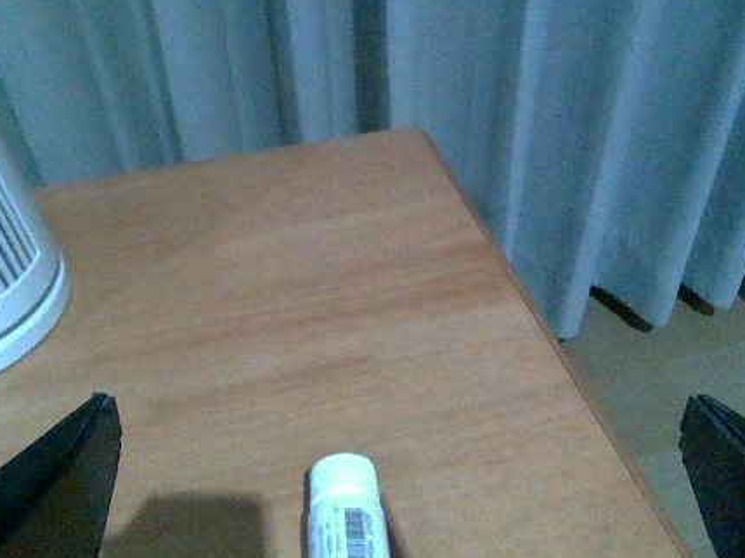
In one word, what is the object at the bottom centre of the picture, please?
Bottle

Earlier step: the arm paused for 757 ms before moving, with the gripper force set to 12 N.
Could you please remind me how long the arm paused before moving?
757 ms

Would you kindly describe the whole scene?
A brown wooden tabletop fills much of the view, with a small white bottle bearing a barcode near the bottom centre and part of a rounded white object with vertical slats at the left edge. Long bluish curtains hang behind the table, and some floor is visible on the right. Dark gripper fingers show at the lower left and right edges.

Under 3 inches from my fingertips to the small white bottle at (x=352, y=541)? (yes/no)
no

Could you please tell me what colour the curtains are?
Light greyish blue

